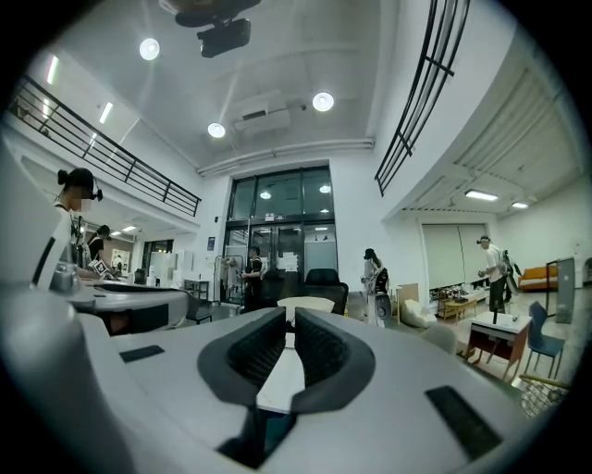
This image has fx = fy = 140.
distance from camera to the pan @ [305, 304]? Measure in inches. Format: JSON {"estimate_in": 31.2}
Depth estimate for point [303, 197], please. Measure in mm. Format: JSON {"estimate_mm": 4145}
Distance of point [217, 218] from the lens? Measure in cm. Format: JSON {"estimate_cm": 421.9}
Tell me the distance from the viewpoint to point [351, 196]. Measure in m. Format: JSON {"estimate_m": 3.509}
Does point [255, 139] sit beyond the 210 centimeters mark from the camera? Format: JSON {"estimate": true}
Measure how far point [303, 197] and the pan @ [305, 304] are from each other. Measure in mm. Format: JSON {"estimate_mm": 3759}
